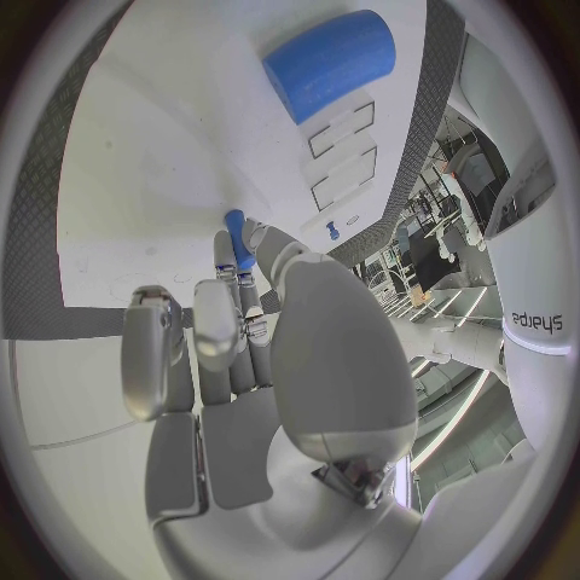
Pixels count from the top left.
Input: Looking at this photo, what's the depth of the spot at pixel (406, 187) in inches? Return JSON.
Output: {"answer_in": 9.2}
Input: The spot at pixel (180, 175) — depth in inches? Return JSON.
Output: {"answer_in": 3.3}
Input: Between the spot at pixel (199, 237) and the spot at pixel (180, 175), how far is it in inches? Return JSON.
Output: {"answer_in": 2.4}
Input: quick q: the spot at pixel (405, 168) farther from cam than the spot at pixel (199, 237)? Return JSON.
Output: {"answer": true}
